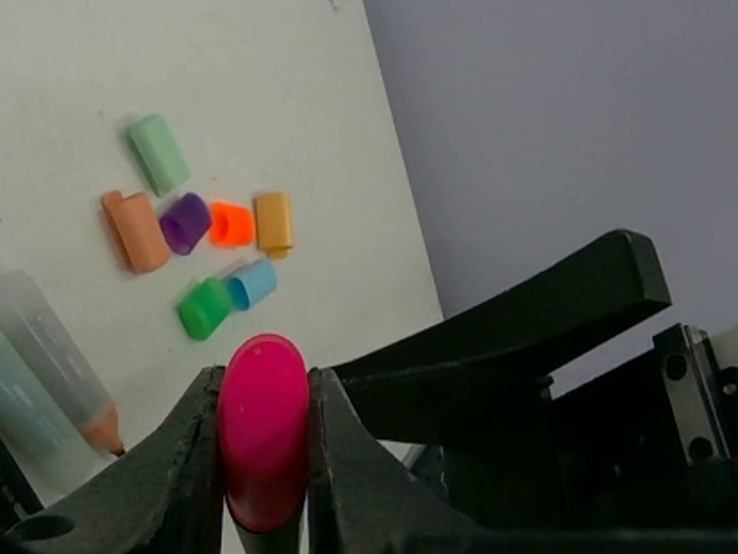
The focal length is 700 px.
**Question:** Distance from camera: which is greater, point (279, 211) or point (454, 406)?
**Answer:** Point (279, 211)

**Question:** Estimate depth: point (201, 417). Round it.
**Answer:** About 11cm

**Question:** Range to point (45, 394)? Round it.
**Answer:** About 29cm

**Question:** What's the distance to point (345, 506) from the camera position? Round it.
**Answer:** About 8cm

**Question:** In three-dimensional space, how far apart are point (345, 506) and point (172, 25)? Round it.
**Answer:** About 42cm

